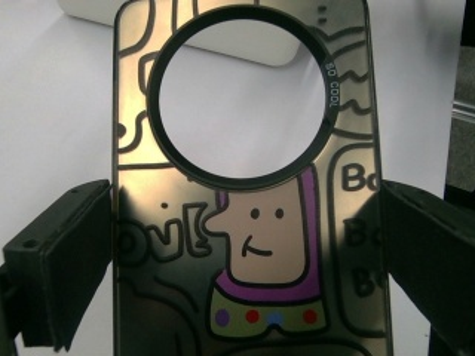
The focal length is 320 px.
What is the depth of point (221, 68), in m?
0.299
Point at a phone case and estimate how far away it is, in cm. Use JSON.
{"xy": [250, 275], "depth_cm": 8.0}
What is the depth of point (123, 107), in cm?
8.7
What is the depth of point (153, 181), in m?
0.085
